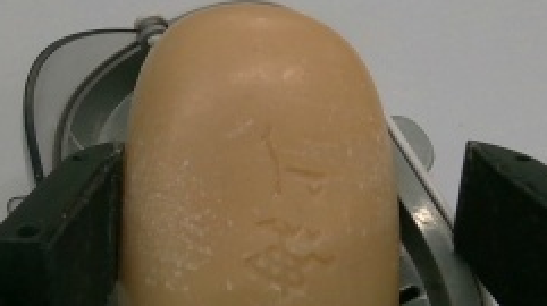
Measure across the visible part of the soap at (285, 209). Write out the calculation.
Physical size: about 4.9 cm
Edges: (123, 209), (396, 209)
Size in the image = 396 - 123 = 273 px
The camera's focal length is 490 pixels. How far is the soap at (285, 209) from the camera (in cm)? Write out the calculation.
Distance from the camera = focal length * physical size / size in the image = 490 * 4.9 / 273 = 8.8 cm
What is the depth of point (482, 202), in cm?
8.9
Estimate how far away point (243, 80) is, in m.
0.088
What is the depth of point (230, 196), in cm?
8.3
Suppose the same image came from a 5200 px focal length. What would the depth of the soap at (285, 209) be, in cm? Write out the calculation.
Distance from the camera = focal length * physical size / size in the image = 5200 * 4.9 / 273 = 93.3 cm
